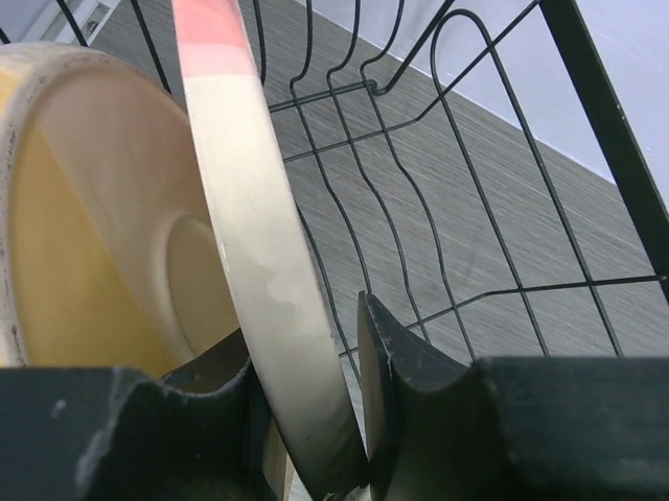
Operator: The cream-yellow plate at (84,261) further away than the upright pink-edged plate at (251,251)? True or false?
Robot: true
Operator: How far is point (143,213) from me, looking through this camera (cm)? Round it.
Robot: ~14cm
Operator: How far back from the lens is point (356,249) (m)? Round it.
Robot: ~0.29m
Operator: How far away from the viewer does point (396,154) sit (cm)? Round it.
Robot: ~31cm
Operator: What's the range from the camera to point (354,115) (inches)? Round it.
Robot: ~12in
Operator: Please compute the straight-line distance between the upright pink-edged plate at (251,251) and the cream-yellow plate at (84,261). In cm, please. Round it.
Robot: ~6cm
